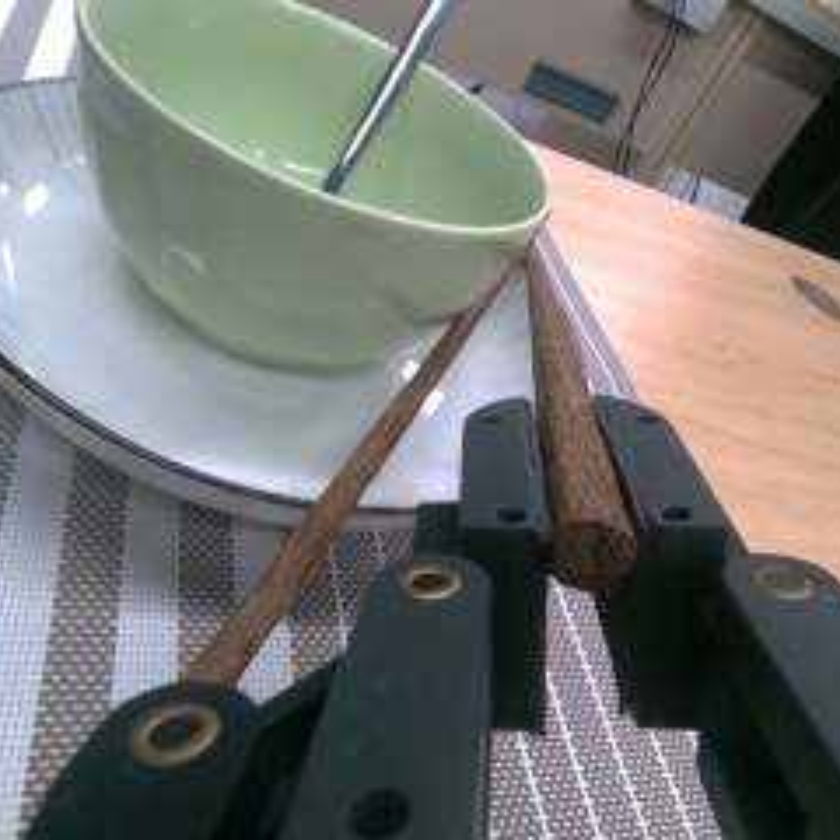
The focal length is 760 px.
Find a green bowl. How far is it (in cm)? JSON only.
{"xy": [306, 274], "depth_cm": 16.4}
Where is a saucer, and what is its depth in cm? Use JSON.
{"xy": [239, 432], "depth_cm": 18.8}
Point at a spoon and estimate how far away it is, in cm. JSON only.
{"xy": [362, 141], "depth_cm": 22.7}
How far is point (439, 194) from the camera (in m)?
0.245
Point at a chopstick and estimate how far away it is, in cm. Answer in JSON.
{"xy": [593, 540], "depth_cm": 7.9}
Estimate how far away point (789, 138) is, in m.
1.775
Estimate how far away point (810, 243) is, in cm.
156.0
